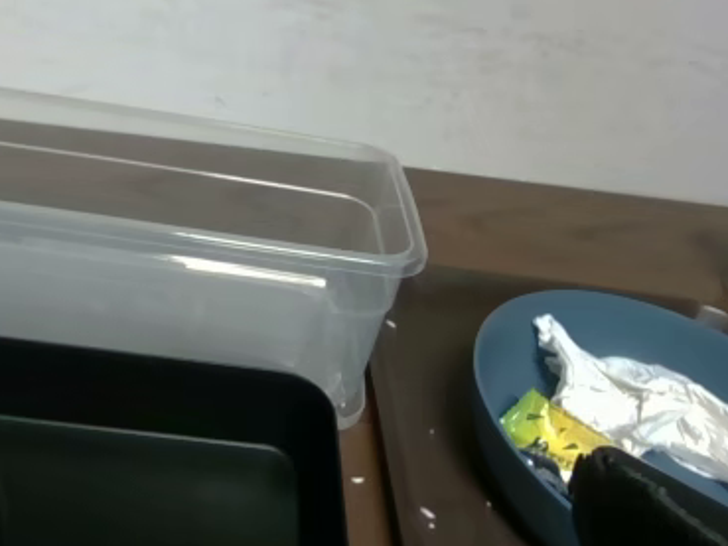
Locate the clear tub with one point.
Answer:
(83,200)

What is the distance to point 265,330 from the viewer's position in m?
0.293

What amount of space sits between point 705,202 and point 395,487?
22.92 inches

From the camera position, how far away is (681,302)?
19.72 inches

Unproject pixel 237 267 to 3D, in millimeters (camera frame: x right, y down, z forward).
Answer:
(-55, -3, 275)

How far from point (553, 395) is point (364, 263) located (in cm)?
16.7

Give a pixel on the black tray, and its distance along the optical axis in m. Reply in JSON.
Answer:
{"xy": [2, 446], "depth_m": 0.267}

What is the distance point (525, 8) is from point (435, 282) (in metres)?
0.285

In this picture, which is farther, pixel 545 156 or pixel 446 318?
pixel 545 156

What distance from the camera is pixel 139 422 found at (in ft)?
0.959

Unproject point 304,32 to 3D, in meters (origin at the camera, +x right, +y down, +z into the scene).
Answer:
(-0.053, -0.211, 0.554)

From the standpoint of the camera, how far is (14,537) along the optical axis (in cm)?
23.6

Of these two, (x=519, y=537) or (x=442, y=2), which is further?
(x=442, y=2)

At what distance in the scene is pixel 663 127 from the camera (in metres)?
0.674

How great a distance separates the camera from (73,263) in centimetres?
26.7

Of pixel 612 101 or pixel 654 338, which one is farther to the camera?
pixel 612 101

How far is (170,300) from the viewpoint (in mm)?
283

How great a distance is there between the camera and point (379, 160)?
1.222ft

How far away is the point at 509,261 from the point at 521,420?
0.676 feet
